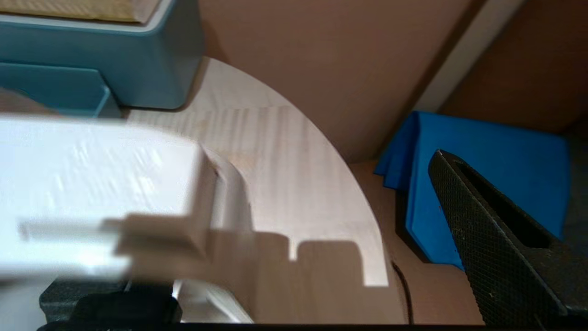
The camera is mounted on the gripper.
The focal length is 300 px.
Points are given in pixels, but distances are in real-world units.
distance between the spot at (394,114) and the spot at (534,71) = 0.228 meters
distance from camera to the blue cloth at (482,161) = 0.472 meters
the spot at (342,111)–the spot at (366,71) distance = 0.100 meters
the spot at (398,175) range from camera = 0.567 meters
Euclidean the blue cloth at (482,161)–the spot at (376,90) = 0.209 meters
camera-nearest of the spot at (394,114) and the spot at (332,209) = the spot at (332,209)
